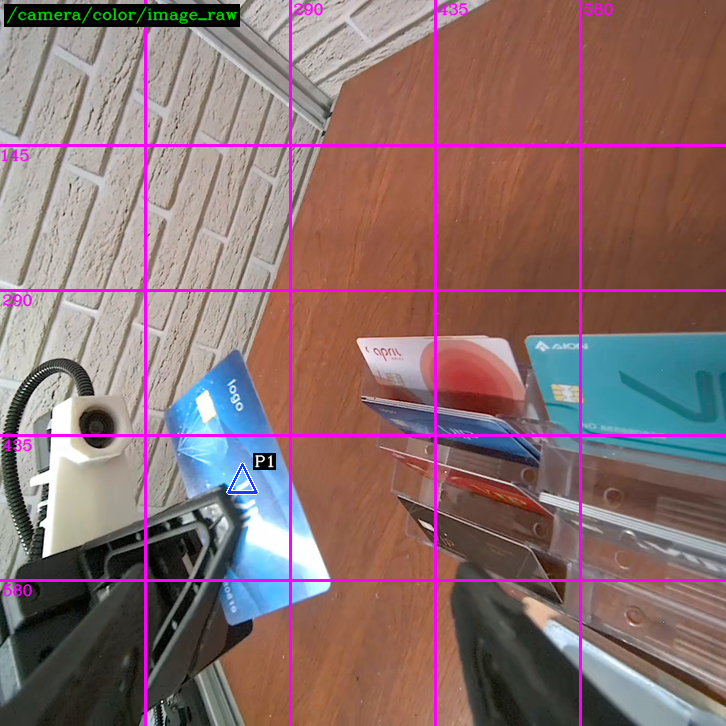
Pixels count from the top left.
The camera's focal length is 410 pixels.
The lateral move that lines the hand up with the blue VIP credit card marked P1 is 2.1cm left.
